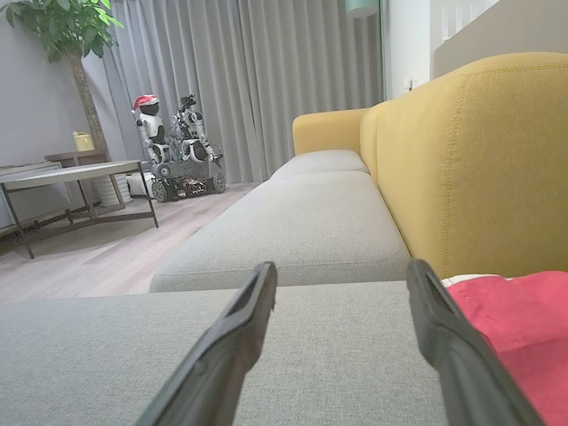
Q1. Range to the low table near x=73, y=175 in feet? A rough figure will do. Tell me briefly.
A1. The camera sees the low table near x=73, y=175 at a depth of 7 ft.

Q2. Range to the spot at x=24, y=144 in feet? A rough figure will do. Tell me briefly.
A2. The camera sees the spot at x=24, y=144 at a depth of 9 ft.

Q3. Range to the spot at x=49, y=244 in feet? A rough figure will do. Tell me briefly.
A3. The camera sees the spot at x=49, y=244 at a depth of 8 ft.

